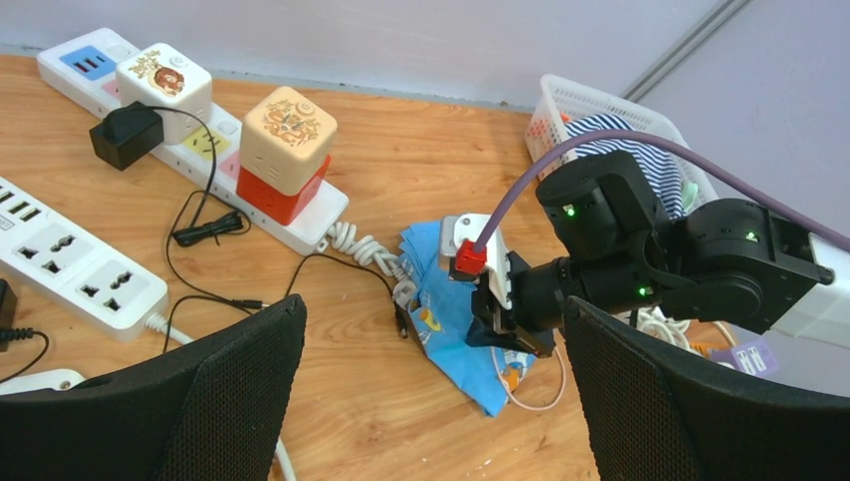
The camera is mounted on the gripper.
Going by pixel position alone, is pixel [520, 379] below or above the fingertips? Below
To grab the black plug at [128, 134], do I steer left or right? Left
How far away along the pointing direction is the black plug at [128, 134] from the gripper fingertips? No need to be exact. 209 mm
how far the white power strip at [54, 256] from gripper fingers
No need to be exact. 326 mm
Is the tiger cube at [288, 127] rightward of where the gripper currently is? No
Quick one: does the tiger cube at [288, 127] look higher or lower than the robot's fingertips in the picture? Higher
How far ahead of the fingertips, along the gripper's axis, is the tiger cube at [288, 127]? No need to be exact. 196 mm
